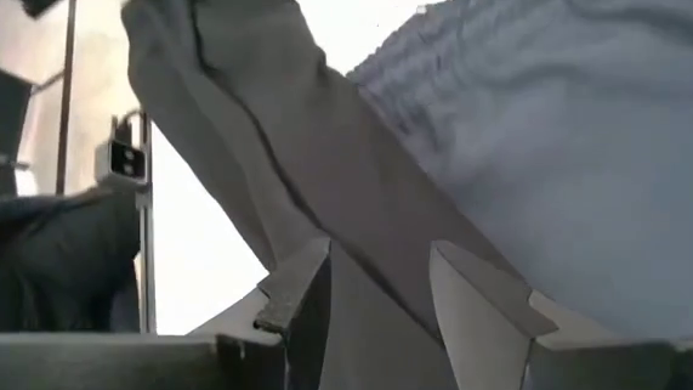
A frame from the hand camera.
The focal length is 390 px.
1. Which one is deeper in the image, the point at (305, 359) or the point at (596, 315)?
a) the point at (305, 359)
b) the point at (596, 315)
b
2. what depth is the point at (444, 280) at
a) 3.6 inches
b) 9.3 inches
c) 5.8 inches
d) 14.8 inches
a
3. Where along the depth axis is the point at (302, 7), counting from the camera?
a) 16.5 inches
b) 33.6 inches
a
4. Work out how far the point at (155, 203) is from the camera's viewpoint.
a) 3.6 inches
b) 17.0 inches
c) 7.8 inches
b
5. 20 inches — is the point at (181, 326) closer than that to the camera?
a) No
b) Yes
b
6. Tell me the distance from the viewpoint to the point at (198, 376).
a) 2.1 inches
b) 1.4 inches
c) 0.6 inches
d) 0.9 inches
b
